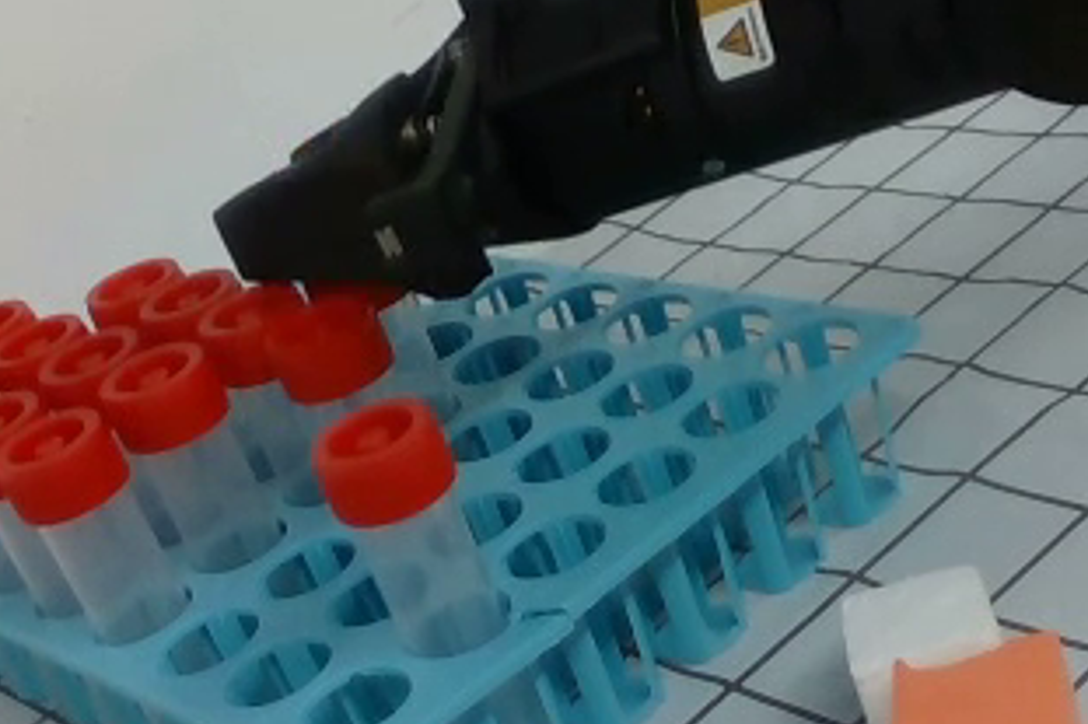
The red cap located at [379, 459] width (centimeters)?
Probably around 2.8 cm.
